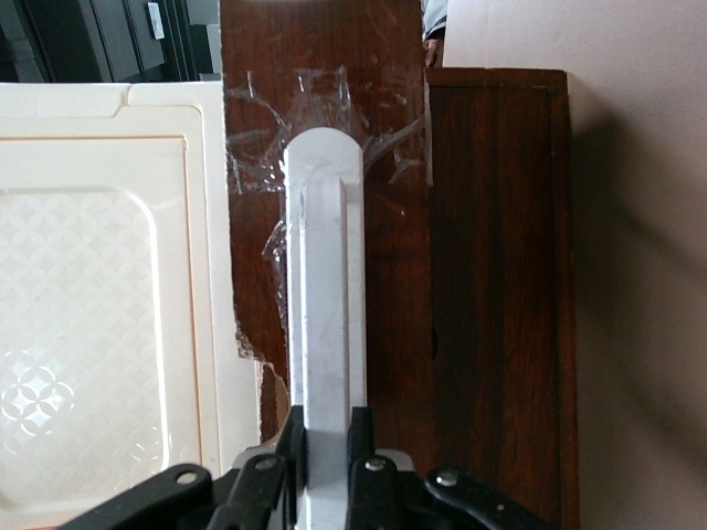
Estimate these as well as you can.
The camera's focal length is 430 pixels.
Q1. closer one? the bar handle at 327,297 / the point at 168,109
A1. The bar handle at 327,297.

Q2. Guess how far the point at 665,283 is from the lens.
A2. 20.9 cm.

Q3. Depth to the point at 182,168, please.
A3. 28.3 cm.

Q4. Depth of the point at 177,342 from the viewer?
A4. 28.3 cm.

